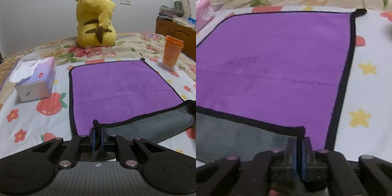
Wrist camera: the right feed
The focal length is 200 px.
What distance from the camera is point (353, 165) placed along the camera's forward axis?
0.088 meters

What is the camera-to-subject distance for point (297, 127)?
0.688 ft

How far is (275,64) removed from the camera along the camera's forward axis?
0.285 metres

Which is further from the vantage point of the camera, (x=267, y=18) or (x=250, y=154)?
(x=267, y=18)

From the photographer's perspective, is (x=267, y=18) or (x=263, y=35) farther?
(x=267, y=18)

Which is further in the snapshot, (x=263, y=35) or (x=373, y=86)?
(x=263, y=35)

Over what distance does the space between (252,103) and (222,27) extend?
246 millimetres

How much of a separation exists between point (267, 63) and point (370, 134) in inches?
6.84

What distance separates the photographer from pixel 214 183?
66 millimetres

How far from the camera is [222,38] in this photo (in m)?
0.368

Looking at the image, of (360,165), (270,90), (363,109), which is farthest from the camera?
(270,90)

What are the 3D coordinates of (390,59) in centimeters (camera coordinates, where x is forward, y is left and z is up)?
(26.2, -13.7, 5.4)

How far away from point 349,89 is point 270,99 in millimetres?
96

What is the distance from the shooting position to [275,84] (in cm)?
25.9

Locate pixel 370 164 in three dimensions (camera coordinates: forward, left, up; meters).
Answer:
(0.079, -0.032, -0.029)

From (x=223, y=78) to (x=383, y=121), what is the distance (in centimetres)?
22.1

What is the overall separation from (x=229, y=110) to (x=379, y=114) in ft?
0.578

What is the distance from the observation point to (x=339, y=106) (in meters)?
0.220

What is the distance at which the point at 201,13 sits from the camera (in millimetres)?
421

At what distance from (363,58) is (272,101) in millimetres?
141

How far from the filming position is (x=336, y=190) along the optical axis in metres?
0.066

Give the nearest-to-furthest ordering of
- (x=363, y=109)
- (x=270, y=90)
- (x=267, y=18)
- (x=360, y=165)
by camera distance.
(x=360, y=165) → (x=363, y=109) → (x=270, y=90) → (x=267, y=18)

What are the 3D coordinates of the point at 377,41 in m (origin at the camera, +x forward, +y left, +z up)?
(0.294, -0.133, 0.089)
